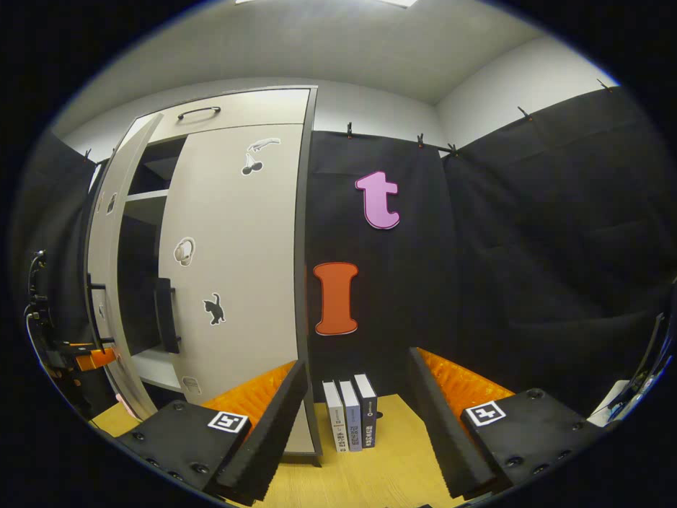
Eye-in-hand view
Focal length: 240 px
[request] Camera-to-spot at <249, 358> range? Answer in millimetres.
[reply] The spot at <249, 358> sits about 329 mm away.
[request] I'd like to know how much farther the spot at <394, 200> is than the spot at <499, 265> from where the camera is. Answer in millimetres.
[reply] I'd say 224 mm.
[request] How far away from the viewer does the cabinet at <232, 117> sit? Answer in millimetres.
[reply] Maybe 380 mm.
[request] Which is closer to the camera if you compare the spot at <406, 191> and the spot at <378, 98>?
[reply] Pretty sure it's the spot at <406, 191>.
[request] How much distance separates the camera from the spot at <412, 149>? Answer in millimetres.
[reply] The depth is 1134 mm.
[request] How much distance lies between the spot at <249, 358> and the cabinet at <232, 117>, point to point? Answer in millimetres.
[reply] Best guess: 549 mm.
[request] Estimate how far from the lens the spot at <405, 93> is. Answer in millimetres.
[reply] It's roughly 1497 mm from the lens.
